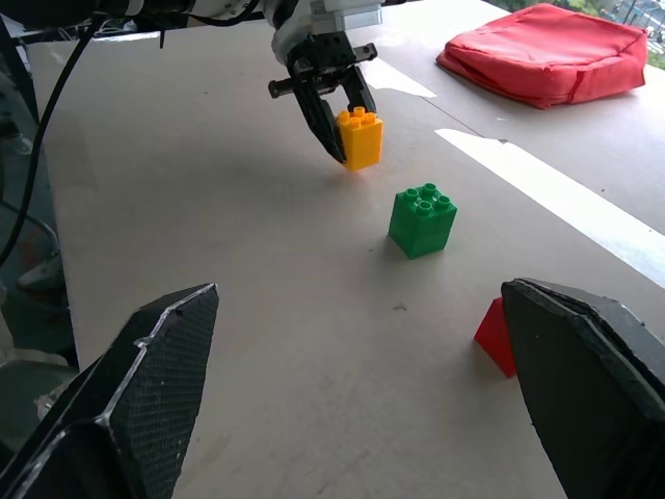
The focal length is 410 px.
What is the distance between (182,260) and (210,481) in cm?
14.7

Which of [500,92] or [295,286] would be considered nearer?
[295,286]

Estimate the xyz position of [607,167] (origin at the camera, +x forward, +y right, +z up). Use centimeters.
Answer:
(40.2, 28.1, 8.2)

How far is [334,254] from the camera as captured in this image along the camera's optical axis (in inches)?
11.58

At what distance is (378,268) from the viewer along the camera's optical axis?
0.940 feet

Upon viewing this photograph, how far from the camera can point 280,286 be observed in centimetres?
26.9

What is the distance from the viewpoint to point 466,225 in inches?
12.84

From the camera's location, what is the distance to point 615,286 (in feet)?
0.938

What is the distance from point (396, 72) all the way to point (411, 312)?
399 mm

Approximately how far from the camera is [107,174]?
0.349m

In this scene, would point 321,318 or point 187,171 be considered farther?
point 187,171

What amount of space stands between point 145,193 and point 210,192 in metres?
0.052

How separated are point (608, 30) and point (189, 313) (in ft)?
2.345

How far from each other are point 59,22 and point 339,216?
23.2cm

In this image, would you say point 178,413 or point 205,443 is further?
point 205,443

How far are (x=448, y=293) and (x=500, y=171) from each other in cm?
17.6

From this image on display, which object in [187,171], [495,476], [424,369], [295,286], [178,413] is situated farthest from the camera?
[187,171]

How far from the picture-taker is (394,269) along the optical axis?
0.286m

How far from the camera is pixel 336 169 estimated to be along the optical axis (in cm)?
37.0

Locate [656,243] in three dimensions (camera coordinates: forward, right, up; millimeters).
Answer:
(323, 265, 5)

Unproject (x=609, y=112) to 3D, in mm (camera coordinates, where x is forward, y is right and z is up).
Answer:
(495, 349, 169)

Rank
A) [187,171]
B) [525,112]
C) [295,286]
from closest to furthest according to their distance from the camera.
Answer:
[295,286], [187,171], [525,112]

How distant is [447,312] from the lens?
10.30 inches
